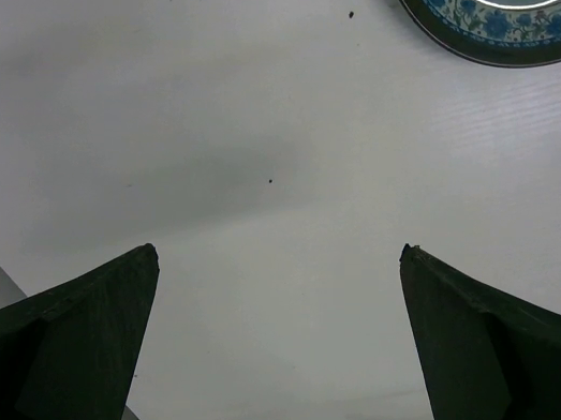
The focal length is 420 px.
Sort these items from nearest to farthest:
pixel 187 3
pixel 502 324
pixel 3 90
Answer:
pixel 502 324 → pixel 187 3 → pixel 3 90

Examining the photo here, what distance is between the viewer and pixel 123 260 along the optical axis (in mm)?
128

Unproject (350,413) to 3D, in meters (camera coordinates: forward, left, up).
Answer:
(0.394, -0.066, -0.191)

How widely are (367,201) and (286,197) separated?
0.051 m

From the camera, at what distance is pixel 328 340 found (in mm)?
339

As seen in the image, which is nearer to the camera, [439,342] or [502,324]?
[502,324]

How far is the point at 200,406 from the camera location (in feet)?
1.304

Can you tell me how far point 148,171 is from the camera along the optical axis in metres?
0.263

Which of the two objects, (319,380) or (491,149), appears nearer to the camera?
(491,149)

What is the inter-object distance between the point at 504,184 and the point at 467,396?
19.7 centimetres

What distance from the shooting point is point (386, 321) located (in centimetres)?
32.5

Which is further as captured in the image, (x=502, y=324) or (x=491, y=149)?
(x=491, y=149)

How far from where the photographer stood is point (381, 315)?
12.65 inches

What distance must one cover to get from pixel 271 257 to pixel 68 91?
6.35 inches

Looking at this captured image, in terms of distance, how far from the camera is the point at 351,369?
1.175 feet

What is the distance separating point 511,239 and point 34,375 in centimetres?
28.0

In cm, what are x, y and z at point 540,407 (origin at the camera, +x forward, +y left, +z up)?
(6.5, -4.1, -3.1)

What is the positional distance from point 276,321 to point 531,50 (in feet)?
0.810

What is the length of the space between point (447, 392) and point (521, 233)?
20.9 cm

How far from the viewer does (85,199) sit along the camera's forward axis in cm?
27.6

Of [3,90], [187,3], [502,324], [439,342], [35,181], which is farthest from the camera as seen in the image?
[35,181]

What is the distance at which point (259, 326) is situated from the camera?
33.4 centimetres

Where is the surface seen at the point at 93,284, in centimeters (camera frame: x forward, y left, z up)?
(10.7, 4.7, -1.9)
